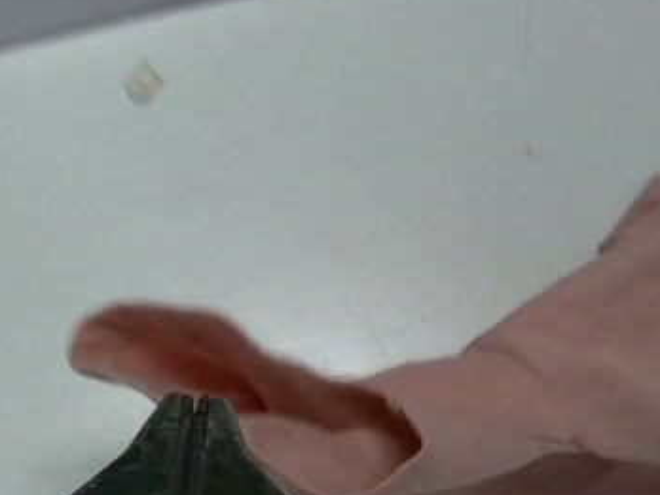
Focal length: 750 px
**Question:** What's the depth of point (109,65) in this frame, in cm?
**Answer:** 51.8

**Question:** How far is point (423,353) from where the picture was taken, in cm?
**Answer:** 47.4

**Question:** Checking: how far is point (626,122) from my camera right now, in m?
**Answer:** 0.555

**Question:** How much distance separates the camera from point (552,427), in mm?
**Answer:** 403

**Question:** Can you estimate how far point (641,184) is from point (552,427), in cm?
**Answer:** 21.2

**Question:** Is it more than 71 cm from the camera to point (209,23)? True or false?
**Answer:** false

